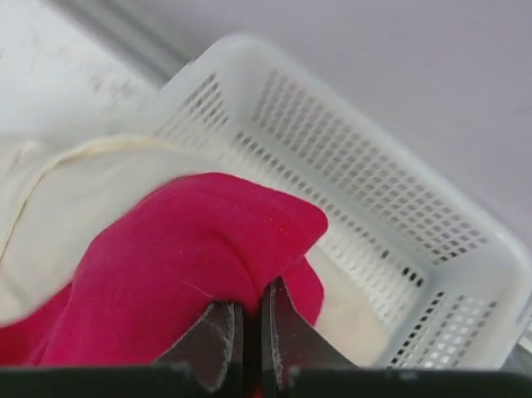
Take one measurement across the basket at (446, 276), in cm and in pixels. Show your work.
Real size ~ 35.6 cm
Opposite edges: (201, 58), (504, 360)
Apparent size = sqrt((504 - 201)**2 + (360 - 58)**2) = 428 px
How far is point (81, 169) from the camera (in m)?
0.32
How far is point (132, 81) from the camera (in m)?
0.48
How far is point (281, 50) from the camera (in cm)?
38.2
